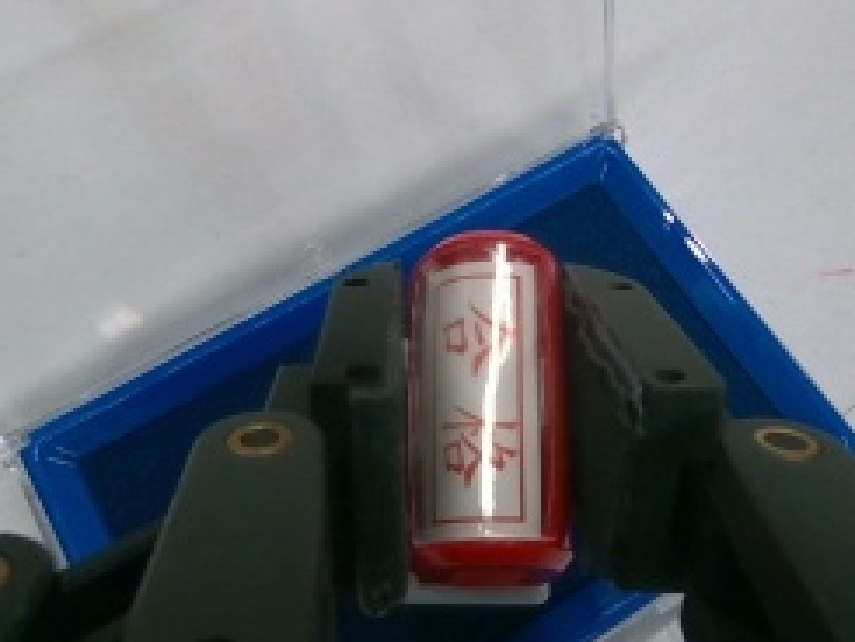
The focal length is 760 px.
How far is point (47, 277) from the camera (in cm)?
16.8
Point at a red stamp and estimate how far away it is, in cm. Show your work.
Location: (486, 409)
Opposite edges: (482, 231), (490, 591)
Apparent size = √((490 − 482)² + (591 − 231)²) = 360 px
Physical size ≈ 5.0 cm
Depth = focal length × physical size ÷ apparent size = 760 × 5.0 ÷ 360 = 10.6 cm
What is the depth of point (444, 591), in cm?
10.2
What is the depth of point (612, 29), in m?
0.189
